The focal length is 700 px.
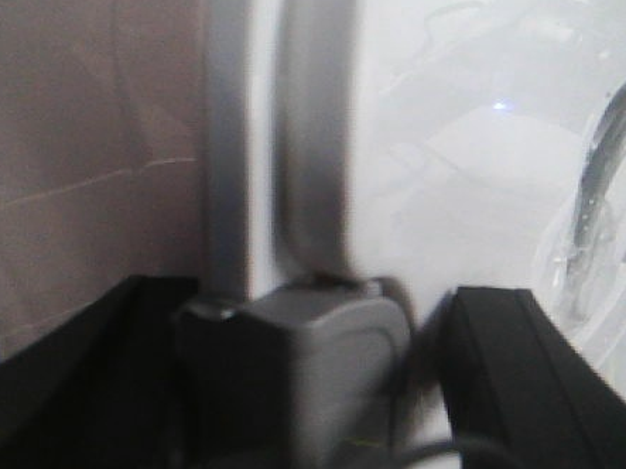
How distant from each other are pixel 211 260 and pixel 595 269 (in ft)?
0.395

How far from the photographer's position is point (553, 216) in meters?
0.149

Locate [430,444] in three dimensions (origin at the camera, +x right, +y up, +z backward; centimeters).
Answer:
(2.1, -3.7, -12.8)

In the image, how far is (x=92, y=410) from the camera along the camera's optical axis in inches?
3.28

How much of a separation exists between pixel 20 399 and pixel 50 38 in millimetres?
53

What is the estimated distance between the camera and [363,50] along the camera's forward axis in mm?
85

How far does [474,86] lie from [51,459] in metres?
0.077

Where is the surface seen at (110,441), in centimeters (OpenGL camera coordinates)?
(-2.3, -2.3, -8.1)

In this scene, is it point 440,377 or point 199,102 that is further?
point 440,377

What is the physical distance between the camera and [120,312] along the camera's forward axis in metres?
0.095

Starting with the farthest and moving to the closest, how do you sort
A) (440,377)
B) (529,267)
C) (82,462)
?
1. (529,267)
2. (440,377)
3. (82,462)

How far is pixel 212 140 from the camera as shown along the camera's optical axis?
0.089m

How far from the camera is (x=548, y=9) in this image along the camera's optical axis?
118mm

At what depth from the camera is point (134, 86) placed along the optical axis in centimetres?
9.4

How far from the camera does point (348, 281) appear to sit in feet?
0.323

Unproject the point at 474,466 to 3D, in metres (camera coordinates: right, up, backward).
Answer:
(0.019, -0.028, -0.087)

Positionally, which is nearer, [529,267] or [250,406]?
[250,406]

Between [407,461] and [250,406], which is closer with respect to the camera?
[250,406]

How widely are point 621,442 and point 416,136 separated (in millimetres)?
47

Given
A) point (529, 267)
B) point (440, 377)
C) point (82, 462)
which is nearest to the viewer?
point (82, 462)

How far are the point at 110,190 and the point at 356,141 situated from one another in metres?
0.038

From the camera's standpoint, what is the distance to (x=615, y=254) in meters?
0.189

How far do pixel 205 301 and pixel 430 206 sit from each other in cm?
3.7
